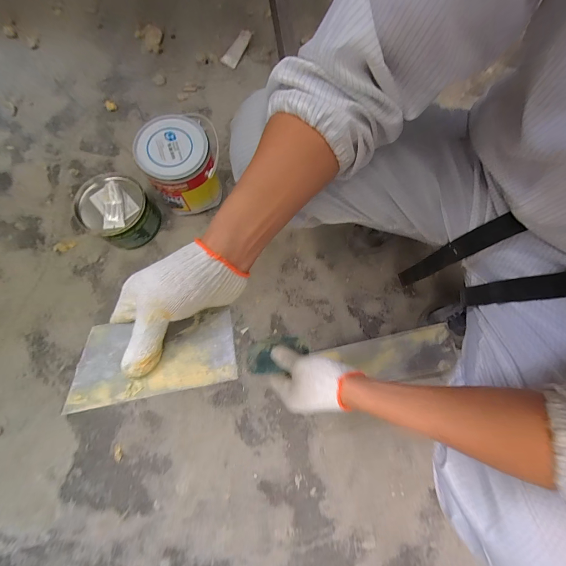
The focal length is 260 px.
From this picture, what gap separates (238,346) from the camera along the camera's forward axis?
62.6 centimetres

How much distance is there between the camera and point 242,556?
524mm

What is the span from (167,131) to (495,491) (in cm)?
77.4

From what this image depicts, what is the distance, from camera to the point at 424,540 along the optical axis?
53.9cm

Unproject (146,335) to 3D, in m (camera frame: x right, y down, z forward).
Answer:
(-0.113, 0.043, 0.216)

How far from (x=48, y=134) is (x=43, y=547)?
985 mm

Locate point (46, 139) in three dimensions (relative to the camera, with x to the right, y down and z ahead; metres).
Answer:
(-0.662, -0.404, 0.731)

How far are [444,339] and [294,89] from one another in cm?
57.1

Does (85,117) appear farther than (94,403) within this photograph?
Yes

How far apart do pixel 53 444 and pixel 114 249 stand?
449 millimetres

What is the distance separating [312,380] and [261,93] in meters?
0.37

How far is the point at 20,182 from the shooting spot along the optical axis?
69.7 centimetres

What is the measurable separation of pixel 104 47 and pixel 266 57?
0.48m

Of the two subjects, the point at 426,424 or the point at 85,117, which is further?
the point at 85,117

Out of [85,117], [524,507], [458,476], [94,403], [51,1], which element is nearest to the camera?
[94,403]

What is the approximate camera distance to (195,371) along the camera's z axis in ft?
0.77

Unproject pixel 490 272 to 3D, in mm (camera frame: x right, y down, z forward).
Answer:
(301, -16, 378)

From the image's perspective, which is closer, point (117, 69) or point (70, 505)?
point (70, 505)

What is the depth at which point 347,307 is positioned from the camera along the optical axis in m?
0.65

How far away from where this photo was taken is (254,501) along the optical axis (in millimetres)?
546

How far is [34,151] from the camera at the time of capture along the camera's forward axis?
2.356 feet

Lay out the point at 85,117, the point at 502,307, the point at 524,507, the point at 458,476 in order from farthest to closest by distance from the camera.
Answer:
1. the point at 85,117
2. the point at 502,307
3. the point at 458,476
4. the point at 524,507

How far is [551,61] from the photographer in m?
0.20
